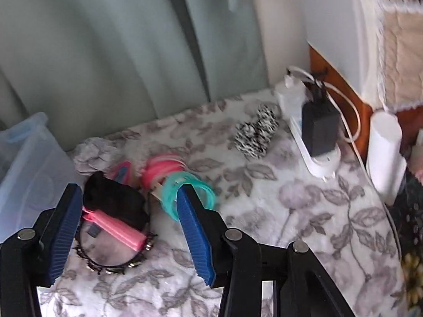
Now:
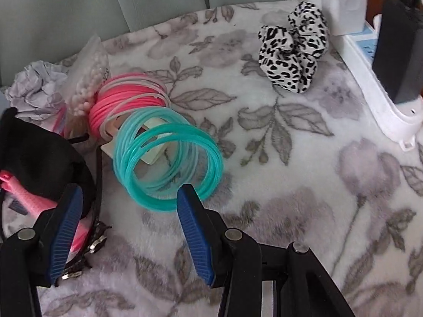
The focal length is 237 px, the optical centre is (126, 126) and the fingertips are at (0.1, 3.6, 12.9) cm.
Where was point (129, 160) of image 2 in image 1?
[170, 200]
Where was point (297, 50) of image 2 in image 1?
[258, 135]
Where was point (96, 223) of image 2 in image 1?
[149, 233]
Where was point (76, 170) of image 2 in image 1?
[142, 204]
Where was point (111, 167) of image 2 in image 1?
[158, 204]
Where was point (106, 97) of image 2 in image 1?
[154, 166]
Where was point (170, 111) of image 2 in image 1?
[188, 173]
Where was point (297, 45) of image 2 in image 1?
[257, 132]
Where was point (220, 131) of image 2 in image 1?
[214, 182]
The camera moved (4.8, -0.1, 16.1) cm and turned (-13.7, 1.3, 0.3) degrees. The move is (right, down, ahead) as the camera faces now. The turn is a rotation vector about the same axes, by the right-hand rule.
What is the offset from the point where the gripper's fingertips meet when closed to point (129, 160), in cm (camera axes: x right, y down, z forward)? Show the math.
Same point in image 1: (170, 200)
Lens distortion: too large to triangulate
Depth ≈ 13.7 cm
Right of the camera = (x − centre x) × depth / focal length = (129 − 126) × 13.7 / 237 = 0.2 cm
Down from the camera = (y − centre y) × depth / focal length = (160 − 126) × 13.7 / 237 = 2.0 cm
From the fingertips = (right, down, depth) − fingertips = (0.2, 2.0, 13.7) − (0.1, 3.6, 12.9) = (0.1, -1.6, 0.8) cm
Between the fingers? maybe
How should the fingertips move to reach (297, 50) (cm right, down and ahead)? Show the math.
Same point in image 1: (258, 135)
Lens distortion: too large to triangulate
Depth ≈ 14.8 cm
Right of the camera ≈ 13.9 cm
Down from the camera ≈ -6.1 cm
From the fingertips = (right, down, depth) − fingertips = (13.9, -6.1, 14.8) − (0.1, 3.6, 12.9) = (13.8, -9.7, 1.9) cm
Between the fingers? no
